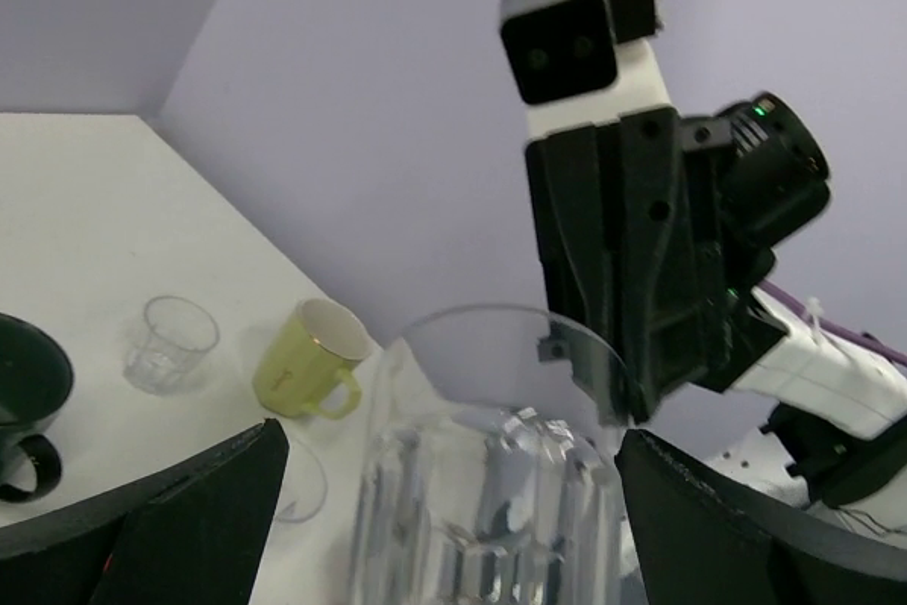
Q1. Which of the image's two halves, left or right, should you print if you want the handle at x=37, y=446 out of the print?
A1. right

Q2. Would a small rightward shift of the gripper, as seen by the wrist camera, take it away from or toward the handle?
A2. away from

